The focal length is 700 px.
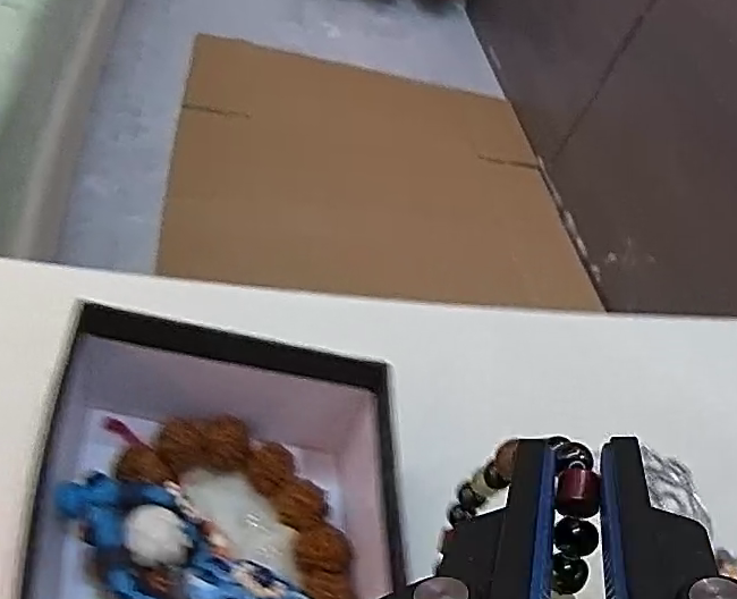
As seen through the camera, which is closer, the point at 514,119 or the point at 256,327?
the point at 256,327

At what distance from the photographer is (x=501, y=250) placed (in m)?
1.097

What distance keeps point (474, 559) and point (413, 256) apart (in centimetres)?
94.9

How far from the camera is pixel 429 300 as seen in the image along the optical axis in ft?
3.205

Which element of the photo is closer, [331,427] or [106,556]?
[106,556]

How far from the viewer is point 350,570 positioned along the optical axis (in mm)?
219

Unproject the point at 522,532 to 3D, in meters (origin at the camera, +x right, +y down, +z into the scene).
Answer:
(0.019, 0.032, 0.089)

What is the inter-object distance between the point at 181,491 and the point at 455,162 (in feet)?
3.484

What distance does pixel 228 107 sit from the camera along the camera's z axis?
3.719 feet

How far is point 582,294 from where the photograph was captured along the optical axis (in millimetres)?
1081

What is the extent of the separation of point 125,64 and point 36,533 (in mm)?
1120

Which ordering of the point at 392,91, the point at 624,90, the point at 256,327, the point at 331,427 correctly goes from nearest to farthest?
the point at 331,427, the point at 256,327, the point at 624,90, the point at 392,91

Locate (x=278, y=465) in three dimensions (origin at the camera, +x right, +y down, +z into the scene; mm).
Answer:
(-33, 56, 236)

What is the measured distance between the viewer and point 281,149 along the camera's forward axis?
3.613ft

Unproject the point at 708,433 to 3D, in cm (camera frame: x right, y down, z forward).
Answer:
(17.3, 7.2, 32.8)

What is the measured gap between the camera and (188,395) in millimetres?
234

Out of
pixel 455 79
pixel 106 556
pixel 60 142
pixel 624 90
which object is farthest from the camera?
pixel 455 79

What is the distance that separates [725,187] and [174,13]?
1067 mm

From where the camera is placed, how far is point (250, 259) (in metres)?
0.929

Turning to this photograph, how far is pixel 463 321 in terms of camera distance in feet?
1.099

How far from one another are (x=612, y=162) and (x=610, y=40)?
234 millimetres

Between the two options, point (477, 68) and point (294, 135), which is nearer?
point (294, 135)

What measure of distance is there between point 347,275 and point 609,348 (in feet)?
2.095
